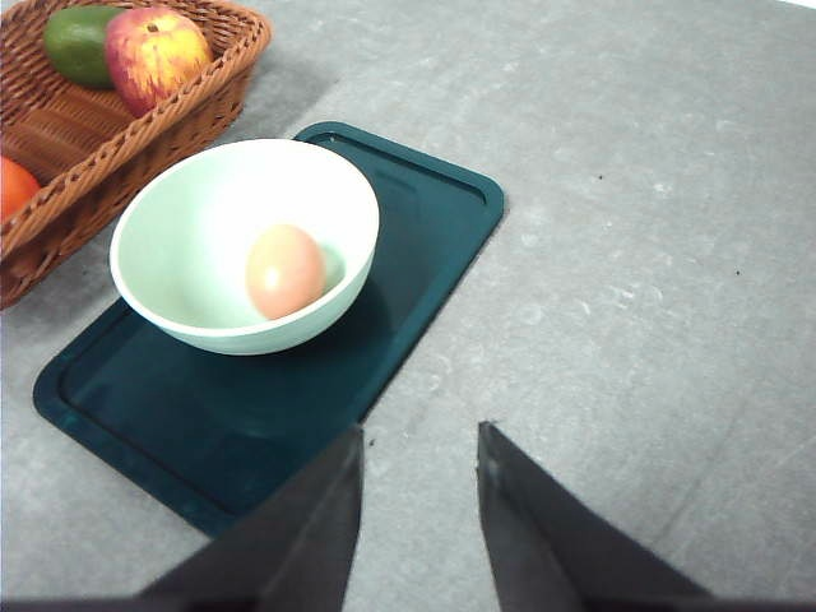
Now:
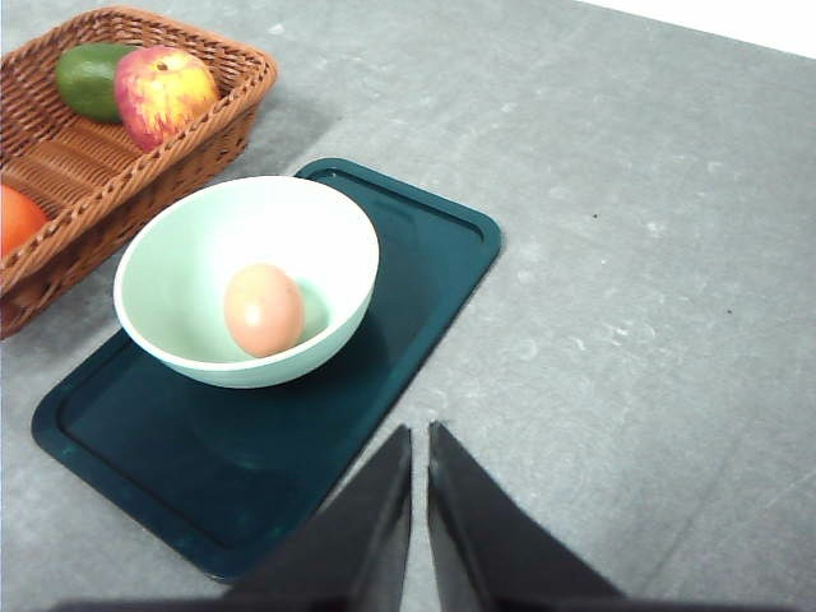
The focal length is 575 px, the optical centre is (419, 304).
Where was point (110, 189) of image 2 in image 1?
[103, 155]
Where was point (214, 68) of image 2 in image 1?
[207, 30]
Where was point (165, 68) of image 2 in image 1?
[155, 29]
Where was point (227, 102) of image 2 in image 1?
[220, 64]
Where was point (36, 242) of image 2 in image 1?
[29, 210]
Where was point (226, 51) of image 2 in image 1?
[218, 12]
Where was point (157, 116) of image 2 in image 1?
[149, 80]
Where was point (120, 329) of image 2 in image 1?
[119, 298]
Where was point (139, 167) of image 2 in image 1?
[132, 132]
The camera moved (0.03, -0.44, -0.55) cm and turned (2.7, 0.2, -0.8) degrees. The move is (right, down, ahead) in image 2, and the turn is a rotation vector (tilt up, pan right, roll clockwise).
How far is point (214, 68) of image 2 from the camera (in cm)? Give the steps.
Same point in image 1: (207, 30)
Lens distortion: small
Without the rotation = (207, 30) rotated by (-2.7, -0.2, 0.8) degrees = (213, 59)
Parallax in y = 59 - 68 = -9 px, too small to triangulate
Depth ≈ 44.7 cm
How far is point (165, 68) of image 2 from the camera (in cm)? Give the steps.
Same point in image 1: (155, 29)
Lens distortion: small
Without the rotation = (155, 29) rotated by (-2.7, -0.2, 0.8) degrees = (162, 58)
Parallax in y = 58 - 68 = -10 px
Pixels from centre = 58 - 304 = -246 px
Depth = (focal length * move down - pixels from centre * move ahead) / parallax = (575 * (-0.44) - (-246) * (-0.55)) / (-10) = (-253 - 135.3) / (-10) = -388.3 / (-10) = 38.8 cm
